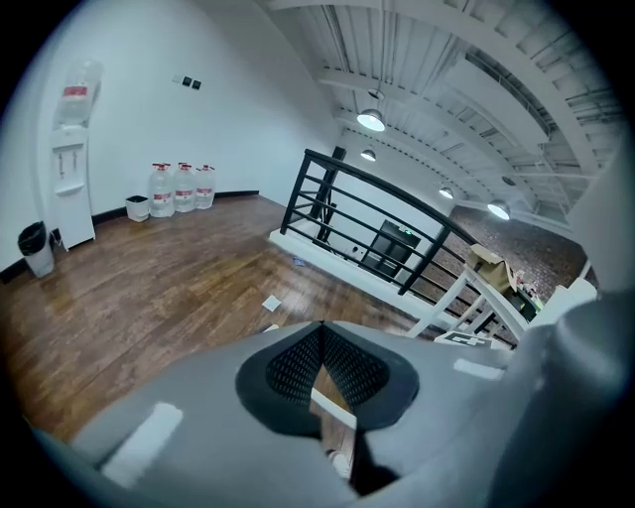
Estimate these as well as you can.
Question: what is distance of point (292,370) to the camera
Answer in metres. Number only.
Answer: 0.07

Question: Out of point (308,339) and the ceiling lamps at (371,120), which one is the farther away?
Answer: ceiling lamps at (371,120)

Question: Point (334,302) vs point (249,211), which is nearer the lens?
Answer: point (334,302)

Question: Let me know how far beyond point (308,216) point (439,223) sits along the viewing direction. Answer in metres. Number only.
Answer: 3.88

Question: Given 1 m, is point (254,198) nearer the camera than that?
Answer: no

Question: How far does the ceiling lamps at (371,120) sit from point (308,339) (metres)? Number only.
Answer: 3.00

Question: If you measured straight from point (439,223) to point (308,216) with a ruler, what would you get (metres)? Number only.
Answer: 6.57

